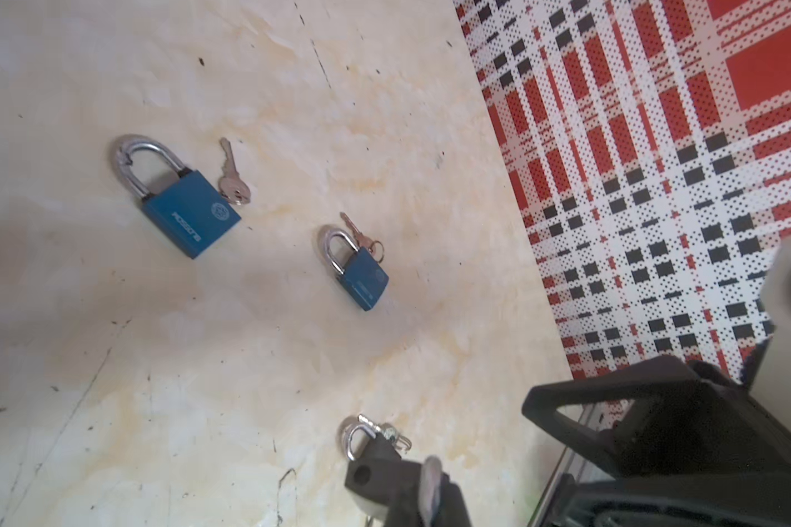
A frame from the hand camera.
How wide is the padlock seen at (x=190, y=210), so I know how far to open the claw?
3.4cm wide.
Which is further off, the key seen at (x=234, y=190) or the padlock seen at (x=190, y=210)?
The key is deeper.
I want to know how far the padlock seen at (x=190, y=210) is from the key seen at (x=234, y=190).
roughly 4.2cm
